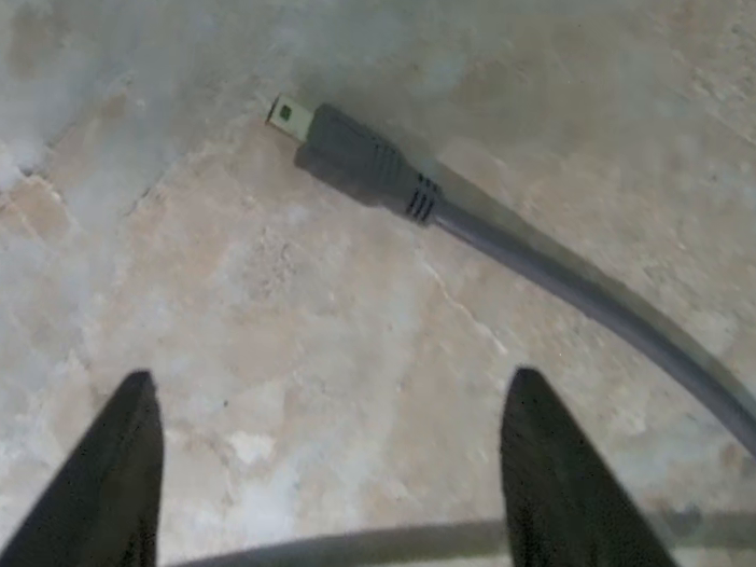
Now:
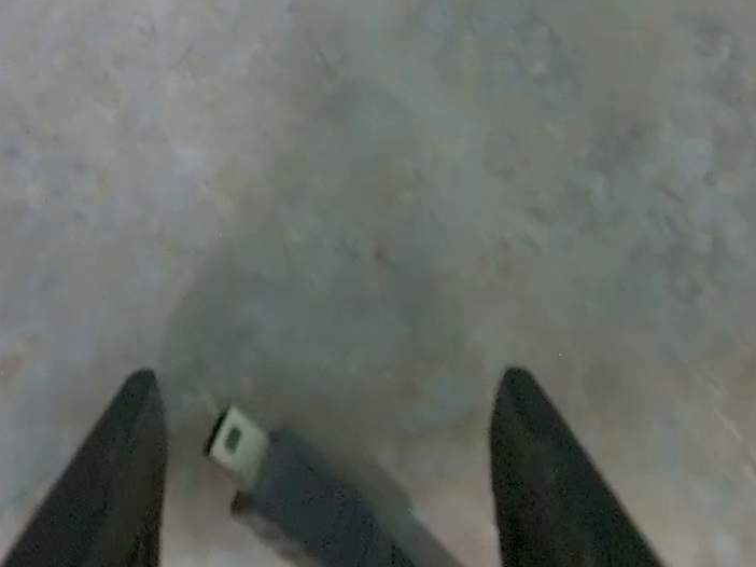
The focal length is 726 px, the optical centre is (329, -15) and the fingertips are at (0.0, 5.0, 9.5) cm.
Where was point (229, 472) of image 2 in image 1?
[287, 133]
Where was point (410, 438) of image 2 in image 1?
[422, 104]
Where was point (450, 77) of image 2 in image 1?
out of view
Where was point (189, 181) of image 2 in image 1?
out of view
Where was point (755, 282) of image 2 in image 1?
out of view
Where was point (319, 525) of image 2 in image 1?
[357, 157]
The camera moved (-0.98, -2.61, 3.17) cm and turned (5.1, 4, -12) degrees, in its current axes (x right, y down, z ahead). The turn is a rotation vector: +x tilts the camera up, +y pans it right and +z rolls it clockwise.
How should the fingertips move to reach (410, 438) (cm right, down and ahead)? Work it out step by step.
In image 1: (422, 104)
Lens distortion: small
With the camera's turn undone = (422, 104) rotated by (-5.1, -4, 12) degrees = (339, 182)
Parallax in y = 182 - 438 = -256 px
Pixels from centre = 182 - (-15) = 197 px
Depth = (focal length × move down - pixels from centre × move ahead) / parallax = (726 × (-2.61) - 197 × 3.17) / (-256) = (-1894.86 - 624.49) / (-256) = -2519.35 / (-256) = 9.8 cm
Right of the camera ≈ 1.1 cm
Down from the camera ≈ 5.7 cm
Offset = (right, down, depth) - fingertips = (1.1, 5.7, 9.8) - (0.0, 5.0, 9.5) = (1.1, 0.7, 0.3) cm
If I closed now, would that point be between the fingertips? yes
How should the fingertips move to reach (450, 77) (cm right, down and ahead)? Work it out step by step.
In image 1: out of view, so can't triangulate
Depth by eye ≈ 11.2 cm
Right of the camera = (x - centre x) × depth / focal length = (450 - 329) × 11.2 / 726 = 1.9 cm
Down from the camera = (y - centre y) × depth / focal length = (77 - (-15)) × 11.2 / 726 = 1.4 cm
Offset = (right, down, depth) - fingertips = (1.9, 1.4, 11.2) - (0.0, 5.0, 9.5) = (1.9, -3.6, 1.7) cm
If I closed now, would that point be between the fingertips? no
